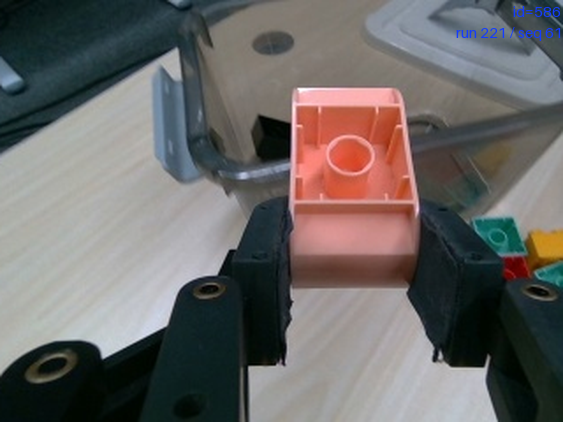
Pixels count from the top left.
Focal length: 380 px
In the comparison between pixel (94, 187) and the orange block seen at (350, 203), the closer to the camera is the orange block seen at (350, 203).
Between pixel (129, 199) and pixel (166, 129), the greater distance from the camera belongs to pixel (129, 199).
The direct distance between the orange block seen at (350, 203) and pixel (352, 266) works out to 1.6cm.
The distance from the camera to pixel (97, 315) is 28.5cm.
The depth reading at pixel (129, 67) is 151.1cm.
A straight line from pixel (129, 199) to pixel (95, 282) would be 7.6cm long.
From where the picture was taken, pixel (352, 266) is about 9.7cm away.
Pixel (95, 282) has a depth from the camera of 30.1cm.
